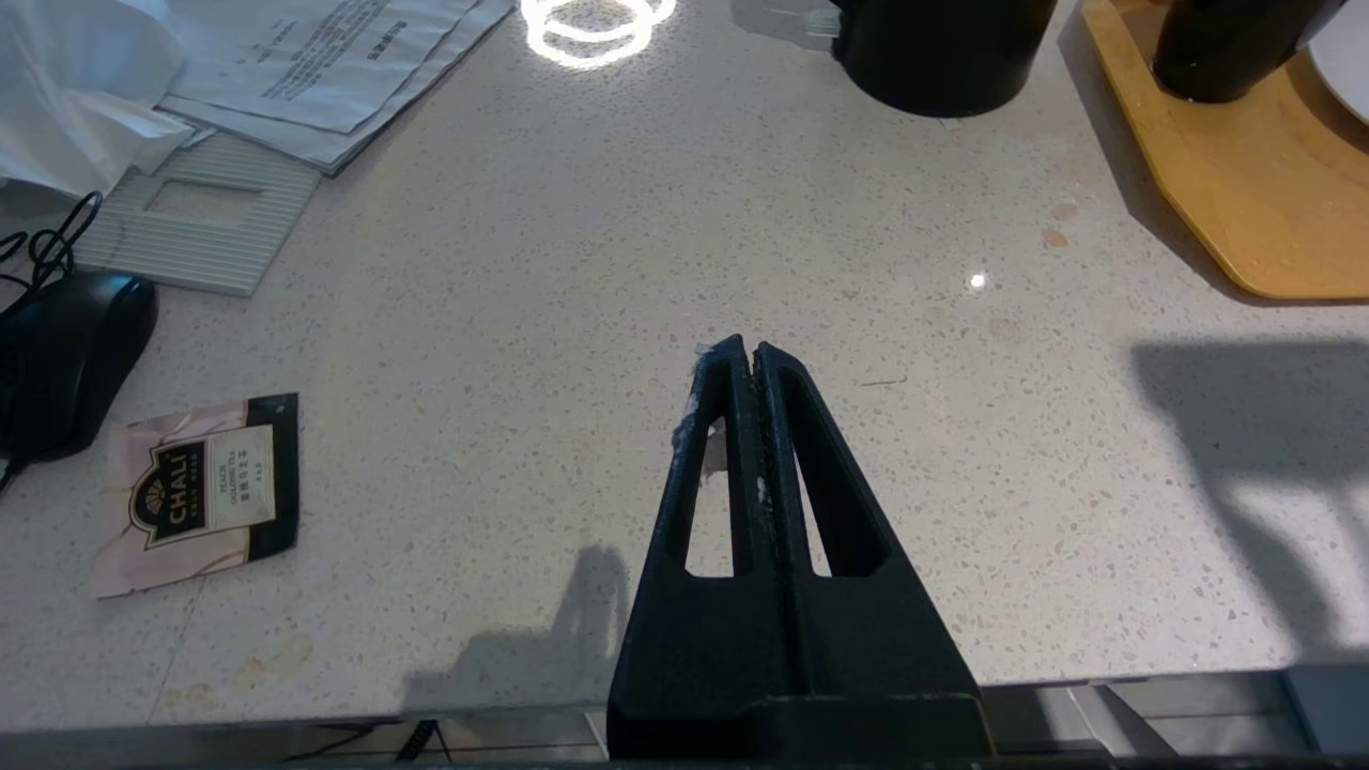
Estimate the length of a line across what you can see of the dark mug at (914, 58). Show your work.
Actual size ≈ 12.8 cm
Endpoints: (835, 58), (1033, 58)
Size in the image = 1033 − 835 = 198 px
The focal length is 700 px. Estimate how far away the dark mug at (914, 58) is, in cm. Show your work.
Distance from the camera = focal length × actual size / size in the image = 700 × 12.8 / 198 = 45.3 cm
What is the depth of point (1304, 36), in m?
0.428
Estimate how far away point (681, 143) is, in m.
0.459
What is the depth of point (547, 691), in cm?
29.8
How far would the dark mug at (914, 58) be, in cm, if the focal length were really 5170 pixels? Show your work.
Distance from the camera = focal length × actual size / size in the image = 5170 × 12.8 / 198 = 334.2 cm
